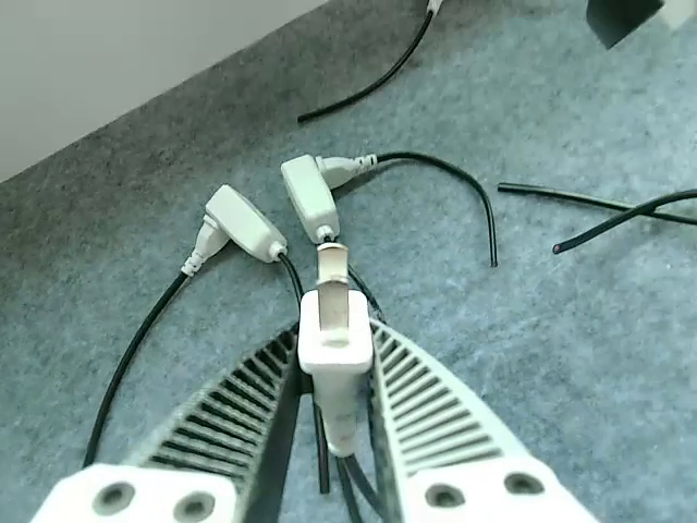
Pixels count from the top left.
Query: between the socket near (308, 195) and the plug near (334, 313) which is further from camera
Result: socket
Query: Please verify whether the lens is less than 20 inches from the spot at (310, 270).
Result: yes
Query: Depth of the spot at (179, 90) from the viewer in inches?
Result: 15.0
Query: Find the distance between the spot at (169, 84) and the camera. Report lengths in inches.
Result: 15.0
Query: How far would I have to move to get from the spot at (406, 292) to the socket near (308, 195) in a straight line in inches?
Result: 3.1
